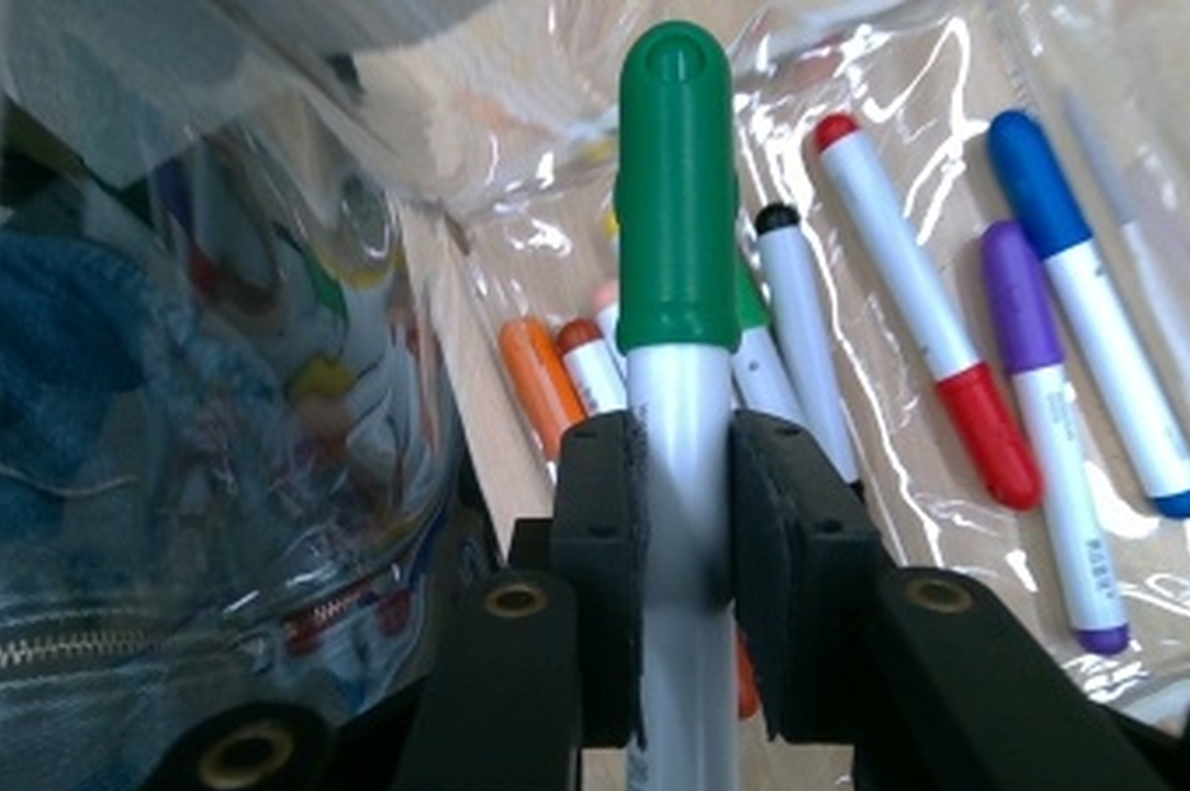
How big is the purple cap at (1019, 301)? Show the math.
Actual span ≈ 4.5 cm
Endpoints: (1000, 226), (1036, 368)
Span in pixels = √((1036 − 1000)² + (368 − 226)²) = 146 px
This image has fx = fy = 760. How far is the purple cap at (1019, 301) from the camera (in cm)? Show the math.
Distance from the camera = focal length × actual span ÷ span in pixels = 760 × 4.5 ÷ 146 = 23.4 cm
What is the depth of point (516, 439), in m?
0.25
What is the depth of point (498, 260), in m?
0.26
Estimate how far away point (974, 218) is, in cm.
24.5
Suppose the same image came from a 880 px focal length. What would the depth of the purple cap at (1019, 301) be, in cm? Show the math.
Distance from the camera = focal length × actual span ÷ span in pixels = 880 × 4.5 ÷ 146 = 27.1 cm
